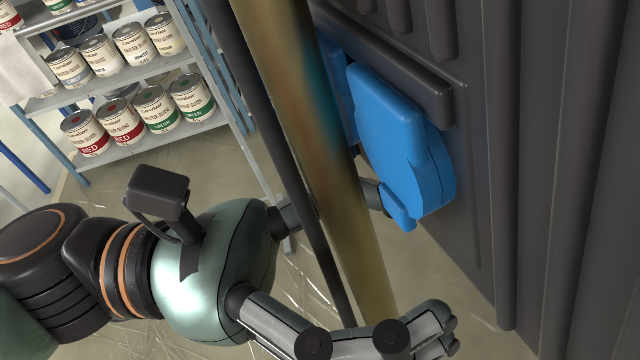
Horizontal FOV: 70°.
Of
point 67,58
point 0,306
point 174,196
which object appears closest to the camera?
point 174,196

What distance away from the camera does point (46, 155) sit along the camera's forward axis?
3081mm

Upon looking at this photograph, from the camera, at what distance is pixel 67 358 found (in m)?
1.91

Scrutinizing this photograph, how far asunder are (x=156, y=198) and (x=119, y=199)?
2560 millimetres

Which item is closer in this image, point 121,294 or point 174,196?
point 174,196

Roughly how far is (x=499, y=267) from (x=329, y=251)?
13.5 centimetres

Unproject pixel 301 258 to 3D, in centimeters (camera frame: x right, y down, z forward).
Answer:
(-7.9, 33.6, 194.7)

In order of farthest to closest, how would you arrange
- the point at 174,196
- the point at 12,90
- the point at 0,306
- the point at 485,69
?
the point at 12,90
the point at 0,306
the point at 174,196
the point at 485,69

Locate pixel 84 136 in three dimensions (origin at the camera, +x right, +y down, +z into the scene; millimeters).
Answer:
(-1319, -244, 2547)

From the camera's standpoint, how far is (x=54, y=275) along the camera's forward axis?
0.872ft

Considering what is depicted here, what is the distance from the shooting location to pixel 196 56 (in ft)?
4.77

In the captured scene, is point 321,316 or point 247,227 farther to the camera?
point 321,316

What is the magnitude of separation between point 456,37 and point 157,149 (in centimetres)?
287.4

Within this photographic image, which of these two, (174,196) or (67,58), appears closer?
(174,196)

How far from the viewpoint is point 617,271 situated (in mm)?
90

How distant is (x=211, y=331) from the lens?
0.754 ft

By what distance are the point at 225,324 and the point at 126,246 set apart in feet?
0.26

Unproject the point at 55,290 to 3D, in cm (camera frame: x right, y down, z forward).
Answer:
(-15.7, 6.5, 26.9)

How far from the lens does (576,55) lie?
2.65 inches

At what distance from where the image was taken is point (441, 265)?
1751mm

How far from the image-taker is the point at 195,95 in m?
2.50

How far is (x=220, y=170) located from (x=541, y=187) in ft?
8.07

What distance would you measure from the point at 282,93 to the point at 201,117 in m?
2.54
